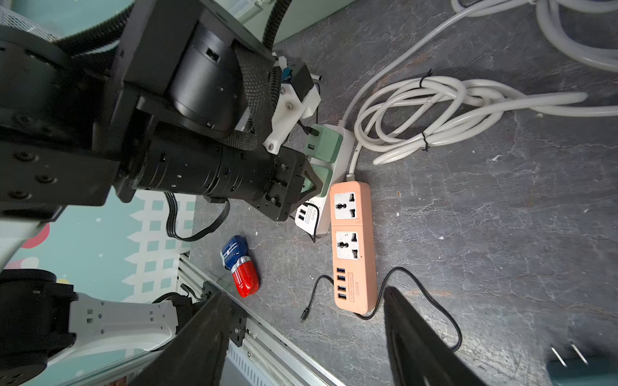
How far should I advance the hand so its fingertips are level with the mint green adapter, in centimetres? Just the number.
22.1

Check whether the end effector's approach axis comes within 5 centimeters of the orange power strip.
no

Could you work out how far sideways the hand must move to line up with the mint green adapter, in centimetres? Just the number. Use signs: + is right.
2.8

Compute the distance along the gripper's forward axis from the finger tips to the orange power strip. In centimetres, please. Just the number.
16.0

